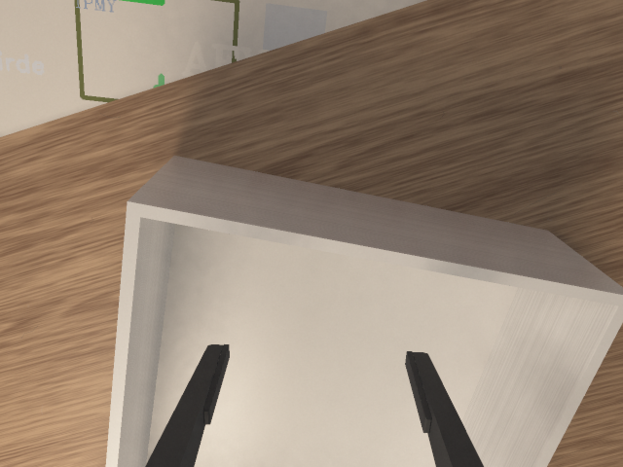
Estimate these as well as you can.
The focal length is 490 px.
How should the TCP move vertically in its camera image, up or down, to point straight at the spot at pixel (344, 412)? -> down
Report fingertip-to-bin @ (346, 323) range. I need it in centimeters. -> 7.4
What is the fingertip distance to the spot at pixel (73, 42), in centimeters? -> 16.3
